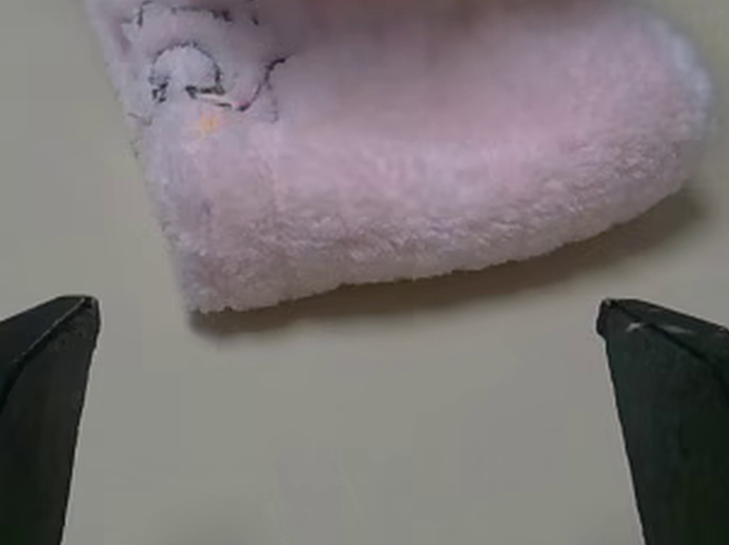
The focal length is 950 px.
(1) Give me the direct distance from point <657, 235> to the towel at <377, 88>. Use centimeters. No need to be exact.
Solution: 7 cm.
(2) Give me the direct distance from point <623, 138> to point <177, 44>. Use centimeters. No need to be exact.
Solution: 10 cm.
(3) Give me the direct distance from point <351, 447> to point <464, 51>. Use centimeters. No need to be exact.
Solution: 10 cm.
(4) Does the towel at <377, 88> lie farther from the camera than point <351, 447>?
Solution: Yes.
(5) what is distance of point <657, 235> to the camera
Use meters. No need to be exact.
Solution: 0.23 m.
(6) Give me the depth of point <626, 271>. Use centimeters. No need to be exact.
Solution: 22 cm.
